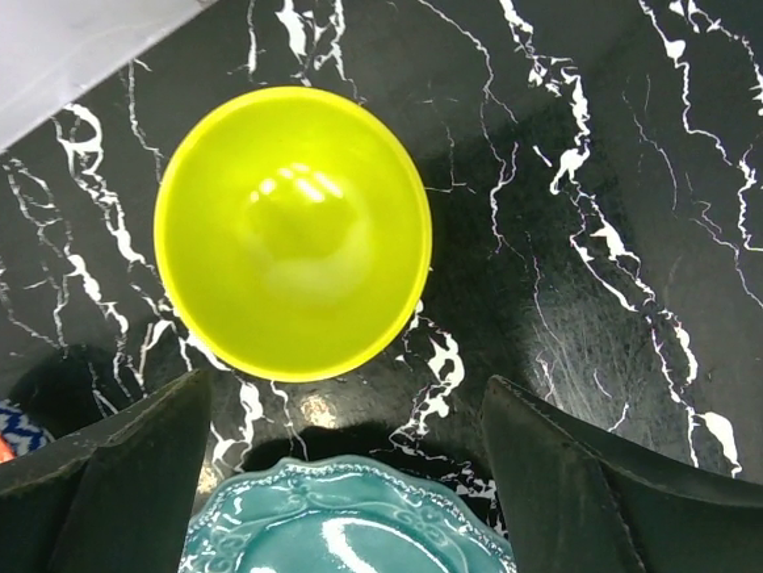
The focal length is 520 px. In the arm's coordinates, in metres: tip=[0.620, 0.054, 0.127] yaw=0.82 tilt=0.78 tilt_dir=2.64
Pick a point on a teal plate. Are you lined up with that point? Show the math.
Teal plate: at (340, 544)
Going straight down, the gripper lands at: (374, 356)
Offset right in the image ~ -0.030 m
Offset up in the image ~ -0.114 m
Image right, in the arm's axes = (cos(yaw), sin(yaw)) = (cos(0.82), sin(0.82)) = (0.682, 0.731)
Image up, in the arm's axes = (-sin(yaw), cos(yaw)) = (-0.731, 0.682)
Move = offset right * image right + offset up * image up = -0.030 * (0.682, 0.731) + (-0.114) * (-0.731, 0.682) = (0.063, -0.100) m
Target = tip + move = (0.620, 0.054) + (0.063, -0.100) = (0.683, -0.046) m
Distance to move = sqrt(0.063**2 + (-0.100)**2) = 0.118 m
Lined up (within 0.02 m)? 0.118 >= 0.02, so no
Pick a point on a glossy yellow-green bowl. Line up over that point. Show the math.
Glossy yellow-green bowl: at (294, 216)
Going straight down, the gripper lands at: (374, 356)
Offset right in the image ~ -0.046 m
Offset up in the image ~ 0.057 m
Image right, in the arm's axes = (cos(yaw), sin(yaw)) = (cos(0.82), sin(0.82)) = (0.682, 0.731)
Image up, in the arm's axes = (-sin(yaw), cos(yaw)) = (-0.731, 0.682)
Move = offset right * image right + offset up * image up = -0.046 * (0.682, 0.731) + 0.057 * (-0.731, 0.682) = (-0.073, 0.005) m
Target = tip + move = (0.620, 0.054) + (-0.073, 0.005) = (0.547, 0.059) m
Distance to move = sqrt((-0.073)**2 + 0.005**2) = 0.073 m
Lined up to begin with (within 0.02 m)? 0.073 >= 0.02, so no
